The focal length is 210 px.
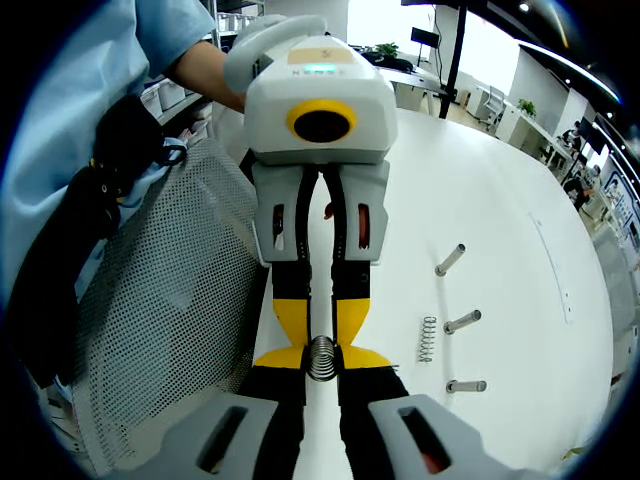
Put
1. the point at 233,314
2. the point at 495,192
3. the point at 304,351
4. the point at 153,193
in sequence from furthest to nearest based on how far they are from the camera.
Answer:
the point at 495,192, the point at 233,314, the point at 153,193, the point at 304,351

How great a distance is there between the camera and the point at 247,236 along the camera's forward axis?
0.262 metres

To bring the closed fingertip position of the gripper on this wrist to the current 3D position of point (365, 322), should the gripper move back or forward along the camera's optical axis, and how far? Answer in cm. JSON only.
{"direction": "forward", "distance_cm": 9.3}

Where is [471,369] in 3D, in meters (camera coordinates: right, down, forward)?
(0.180, 0.148, 0.177)

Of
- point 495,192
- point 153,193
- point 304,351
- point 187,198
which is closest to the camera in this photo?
point 304,351

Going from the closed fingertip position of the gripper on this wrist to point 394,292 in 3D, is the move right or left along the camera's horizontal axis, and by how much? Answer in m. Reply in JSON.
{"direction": "right", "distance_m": 0.080}

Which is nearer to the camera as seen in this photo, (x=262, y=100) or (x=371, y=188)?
(x=262, y=100)

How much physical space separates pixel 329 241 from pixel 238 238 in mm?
117

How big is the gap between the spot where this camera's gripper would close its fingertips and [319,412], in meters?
0.111

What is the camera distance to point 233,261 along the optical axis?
9.29 inches

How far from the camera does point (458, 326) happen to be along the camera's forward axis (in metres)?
0.186

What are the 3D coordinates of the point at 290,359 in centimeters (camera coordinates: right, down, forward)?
(-1.5, 5.1, 8.6)

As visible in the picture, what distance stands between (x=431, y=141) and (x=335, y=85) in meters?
0.536

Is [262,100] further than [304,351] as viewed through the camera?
No

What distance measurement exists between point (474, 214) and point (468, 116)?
169.24 inches

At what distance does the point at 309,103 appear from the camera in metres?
0.062

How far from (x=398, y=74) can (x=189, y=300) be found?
1.122m

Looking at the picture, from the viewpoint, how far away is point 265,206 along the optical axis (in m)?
0.120

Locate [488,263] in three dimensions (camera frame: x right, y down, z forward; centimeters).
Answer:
(25.9, 2.5, 25.7)

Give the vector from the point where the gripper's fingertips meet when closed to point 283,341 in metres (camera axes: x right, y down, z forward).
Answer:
(-0.047, 0.038, 0.080)

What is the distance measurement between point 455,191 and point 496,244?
0.131 m

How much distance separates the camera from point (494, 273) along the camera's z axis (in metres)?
0.247

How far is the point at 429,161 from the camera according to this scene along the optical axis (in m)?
0.395

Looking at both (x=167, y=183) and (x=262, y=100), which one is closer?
(x=262, y=100)

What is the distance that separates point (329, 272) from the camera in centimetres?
25.2

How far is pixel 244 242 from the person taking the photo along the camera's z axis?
256mm

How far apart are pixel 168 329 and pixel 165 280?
4.7 cm
